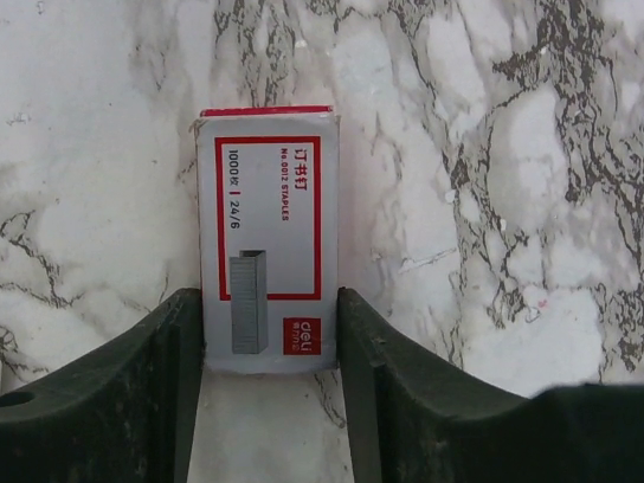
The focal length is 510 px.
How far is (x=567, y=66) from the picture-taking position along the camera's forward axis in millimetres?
146

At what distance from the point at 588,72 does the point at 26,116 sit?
160mm

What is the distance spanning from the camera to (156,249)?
0.487 ft

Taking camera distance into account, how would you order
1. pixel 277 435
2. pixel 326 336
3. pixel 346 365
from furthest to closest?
1. pixel 277 435
2. pixel 326 336
3. pixel 346 365

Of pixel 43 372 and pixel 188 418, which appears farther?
pixel 43 372

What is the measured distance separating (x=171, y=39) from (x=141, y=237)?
57 mm

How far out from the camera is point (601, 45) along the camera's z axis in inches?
5.74

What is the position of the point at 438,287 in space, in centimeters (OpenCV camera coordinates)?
(3.4, 1.3, 15.4)

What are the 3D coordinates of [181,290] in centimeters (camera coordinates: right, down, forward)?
(-3.8, 1.3, 13.8)

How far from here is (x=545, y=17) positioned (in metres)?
0.144

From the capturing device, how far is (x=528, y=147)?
0.149 m

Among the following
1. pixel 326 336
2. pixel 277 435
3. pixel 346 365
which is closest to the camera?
pixel 346 365

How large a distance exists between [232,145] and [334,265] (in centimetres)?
4.1

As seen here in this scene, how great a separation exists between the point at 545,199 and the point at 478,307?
0.036 meters

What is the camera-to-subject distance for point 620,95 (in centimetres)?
14.8

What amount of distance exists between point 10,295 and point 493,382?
148 millimetres

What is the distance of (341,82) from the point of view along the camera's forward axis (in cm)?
14.4

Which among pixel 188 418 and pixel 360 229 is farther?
pixel 360 229

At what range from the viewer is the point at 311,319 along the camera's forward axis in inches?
5.41

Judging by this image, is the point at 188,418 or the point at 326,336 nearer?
the point at 188,418

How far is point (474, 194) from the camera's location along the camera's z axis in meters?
0.151

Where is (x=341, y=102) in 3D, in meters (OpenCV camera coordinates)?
(0.005, -0.039, 0.145)

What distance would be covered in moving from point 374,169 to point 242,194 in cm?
4.0
